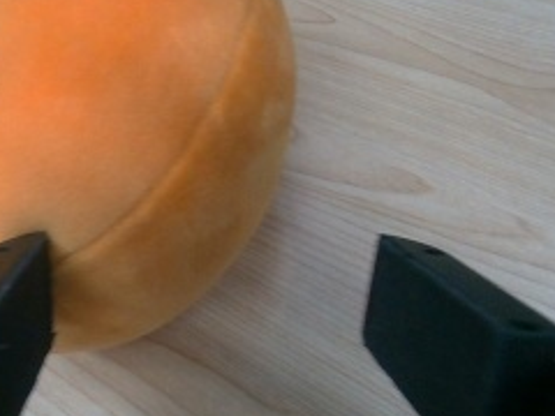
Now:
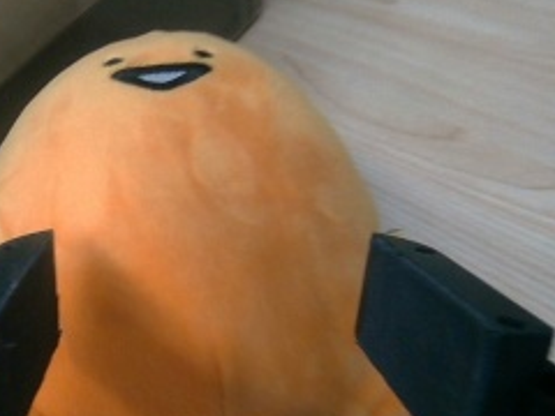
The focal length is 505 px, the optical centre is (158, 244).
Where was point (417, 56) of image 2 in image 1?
hidden
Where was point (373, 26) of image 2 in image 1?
out of view
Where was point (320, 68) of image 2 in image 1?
hidden
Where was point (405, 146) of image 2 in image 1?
hidden
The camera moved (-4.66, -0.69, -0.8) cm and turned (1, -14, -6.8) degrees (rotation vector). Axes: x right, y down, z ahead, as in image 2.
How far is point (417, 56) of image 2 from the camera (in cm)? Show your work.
Match in image 1: hidden, so can't triangulate
Depth by eye: about 23.8 cm
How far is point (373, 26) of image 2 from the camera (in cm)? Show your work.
Match in image 1: out of view, so can't triangulate
Depth by eye: about 25.7 cm
